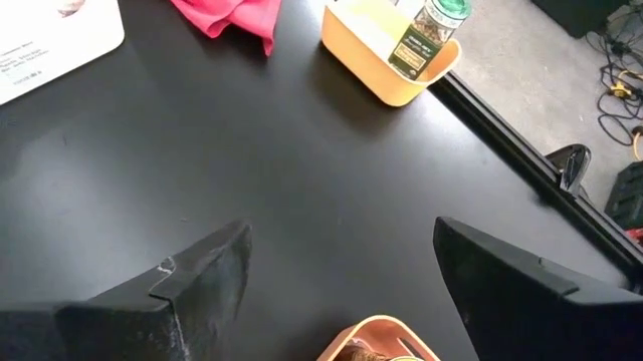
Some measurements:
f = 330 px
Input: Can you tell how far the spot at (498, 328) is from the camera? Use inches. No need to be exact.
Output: Roughly 3 inches.
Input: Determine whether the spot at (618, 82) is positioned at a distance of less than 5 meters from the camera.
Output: Yes.
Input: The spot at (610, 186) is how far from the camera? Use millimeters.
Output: Roughly 1666 millimeters.
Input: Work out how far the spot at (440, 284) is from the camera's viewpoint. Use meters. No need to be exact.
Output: Roughly 0.32 meters.
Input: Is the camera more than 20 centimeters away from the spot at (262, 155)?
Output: Yes.
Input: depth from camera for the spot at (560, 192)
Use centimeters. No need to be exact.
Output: Roughly 39 centimeters.
